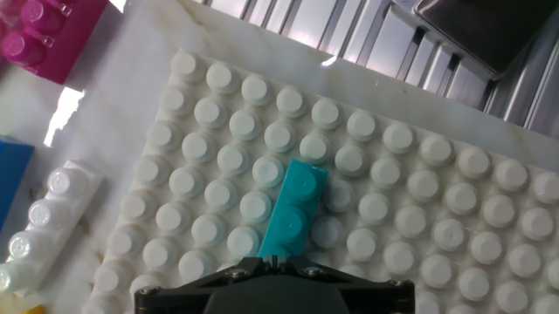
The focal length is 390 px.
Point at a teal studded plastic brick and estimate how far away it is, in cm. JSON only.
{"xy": [293, 212], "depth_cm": 30.2}
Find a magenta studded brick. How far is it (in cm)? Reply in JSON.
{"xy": [44, 35], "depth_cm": 34.1}
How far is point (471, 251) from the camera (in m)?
0.33
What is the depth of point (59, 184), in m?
0.34
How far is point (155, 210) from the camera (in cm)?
34.5
